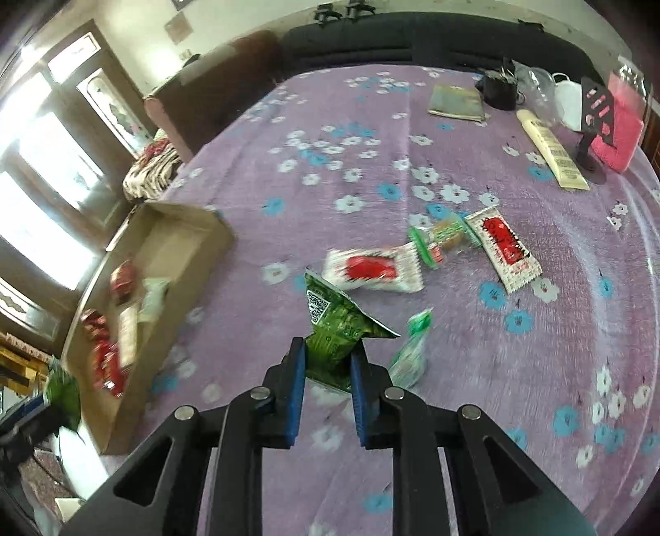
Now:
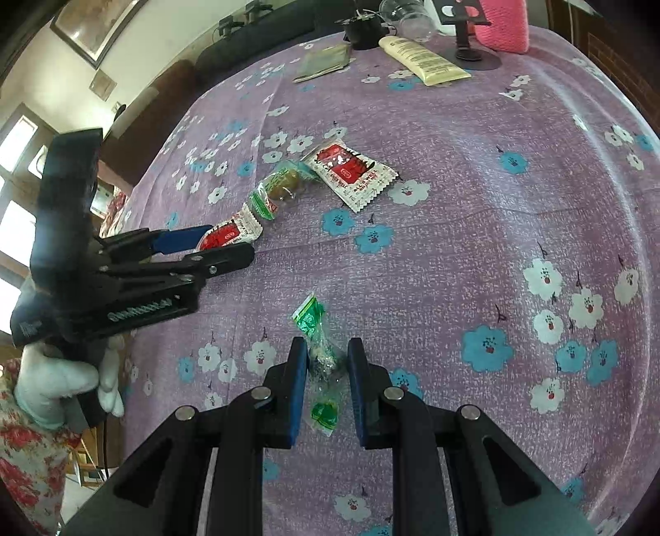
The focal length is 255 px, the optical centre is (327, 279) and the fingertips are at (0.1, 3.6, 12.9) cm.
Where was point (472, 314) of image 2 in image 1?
[565, 397]
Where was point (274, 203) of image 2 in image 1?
[441, 255]
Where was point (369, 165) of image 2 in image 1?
[525, 255]
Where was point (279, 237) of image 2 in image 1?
[437, 290]
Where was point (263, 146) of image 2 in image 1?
[412, 175]
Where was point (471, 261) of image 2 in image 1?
[572, 360]
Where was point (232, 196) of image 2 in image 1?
[371, 215]
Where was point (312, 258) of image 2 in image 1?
[468, 322]
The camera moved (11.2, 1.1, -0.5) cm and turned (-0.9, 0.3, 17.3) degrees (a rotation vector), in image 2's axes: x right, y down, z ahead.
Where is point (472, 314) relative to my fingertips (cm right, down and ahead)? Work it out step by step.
Same point in image 1: (565, 397)
Lens distortion: too large to triangulate
Estimated depth ~ 11.1 cm
Right of the camera ~ 7.2 cm
Down from the camera ~ 1.7 cm
Offset = (right, down, depth) - fingertips = (7.2, 1.7, 11.1) - (0.1, 3.6, 12.9) = (7.1, -1.9, -1.8) cm
Between the fingers? no
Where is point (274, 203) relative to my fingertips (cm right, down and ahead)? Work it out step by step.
Same point in image 1: (441, 255)
Lens distortion: small
With the camera's turn undone = (441, 255) rotated by (0.9, -0.3, -17.3) degrees = (427, 218)
Parallax in x = 427 - 274 = 153 px
Pixels from centre = 427 - 327 = 100 px
Depth = (focal length * move right - pixels from centre * move ahead) / parallax = (255 * 11.2 - 100 * (-0.5)) / 153 = (2856 - (-50)) / 153 = 2906 / 153 = 19.0 cm
Right of the camera ~ -4.1 cm
Down from the camera ~ -5.9 cm
Offset = (right, down, depth) - fingertips = (-4.1, -5.9, 19.0) - (0.1, 3.6, 12.9) = (-4.2, -9.5, 6.1) cm
Between the fingers? no
